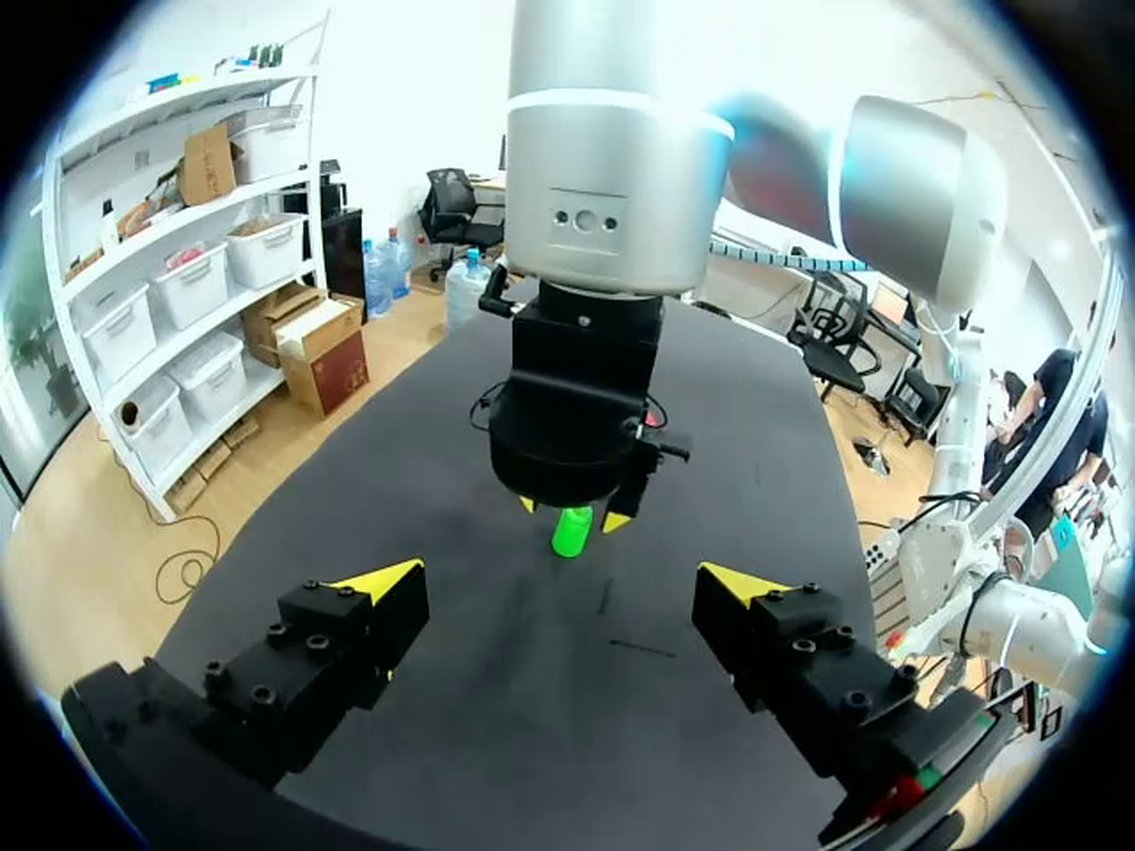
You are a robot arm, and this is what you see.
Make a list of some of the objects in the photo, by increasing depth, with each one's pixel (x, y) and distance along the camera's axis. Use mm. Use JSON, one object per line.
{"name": "cardboard box", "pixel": [330, 366], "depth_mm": 1324}
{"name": "large plastic water bottle", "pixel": [465, 282], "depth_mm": 1881}
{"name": "black office chair", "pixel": [830, 325], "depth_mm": 2000}
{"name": "large plastic water bottle", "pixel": [378, 298], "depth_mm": 2116}
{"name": "black office chair", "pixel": [447, 213], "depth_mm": 2183}

